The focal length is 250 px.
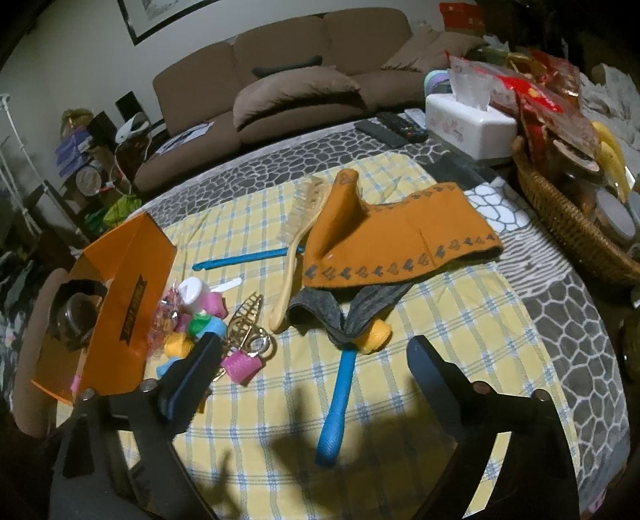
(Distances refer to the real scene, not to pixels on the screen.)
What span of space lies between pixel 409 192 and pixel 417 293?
0.538 ft

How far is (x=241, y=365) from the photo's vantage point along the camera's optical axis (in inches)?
8.09

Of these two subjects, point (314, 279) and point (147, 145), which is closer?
point (314, 279)

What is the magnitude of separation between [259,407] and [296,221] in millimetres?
212

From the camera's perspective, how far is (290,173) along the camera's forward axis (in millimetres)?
445

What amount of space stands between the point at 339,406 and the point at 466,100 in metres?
0.490

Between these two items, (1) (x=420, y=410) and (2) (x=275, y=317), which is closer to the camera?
(1) (x=420, y=410)

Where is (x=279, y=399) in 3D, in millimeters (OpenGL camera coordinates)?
(-31, -119, -195)

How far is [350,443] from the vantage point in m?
0.157

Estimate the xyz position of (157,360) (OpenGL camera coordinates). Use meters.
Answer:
(-0.195, -0.118, -0.245)

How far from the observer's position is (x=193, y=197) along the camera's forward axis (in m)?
0.506

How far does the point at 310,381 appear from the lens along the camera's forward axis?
0.200 m

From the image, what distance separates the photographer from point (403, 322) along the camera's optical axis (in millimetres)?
213

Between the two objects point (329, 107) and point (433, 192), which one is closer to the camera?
point (433, 192)

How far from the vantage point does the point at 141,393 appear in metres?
0.059

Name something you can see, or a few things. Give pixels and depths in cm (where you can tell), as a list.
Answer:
- blue stick (340, 396): 18.3 cm
- tissue box (468, 124): 28.9 cm
- wooden brush (300, 224): 27.7 cm
- orange felt cloth (400, 232): 25.2 cm
- wicker basket (568, 224)

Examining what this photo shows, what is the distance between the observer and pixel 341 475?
0.140 m

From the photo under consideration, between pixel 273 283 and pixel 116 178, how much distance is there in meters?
1.494
